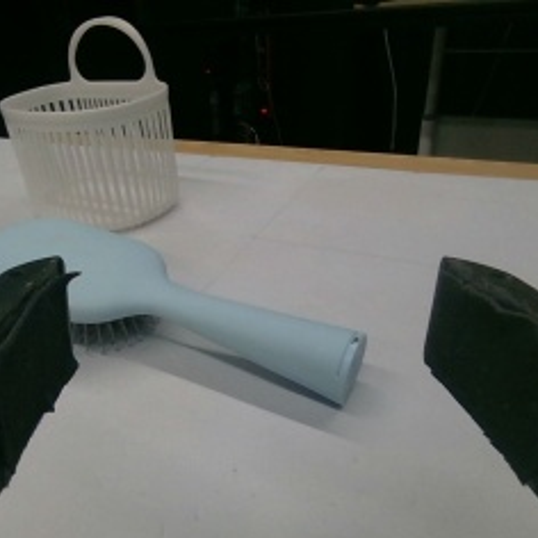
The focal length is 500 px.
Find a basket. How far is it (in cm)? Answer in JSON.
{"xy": [90, 128], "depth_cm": 32.2}
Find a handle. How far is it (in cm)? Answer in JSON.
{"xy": [74, 42], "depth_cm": 40.1}
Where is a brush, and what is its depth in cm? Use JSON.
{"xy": [308, 349], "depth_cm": 20.0}
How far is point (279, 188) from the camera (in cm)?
41.3
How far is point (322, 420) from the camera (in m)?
0.20
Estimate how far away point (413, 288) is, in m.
0.27
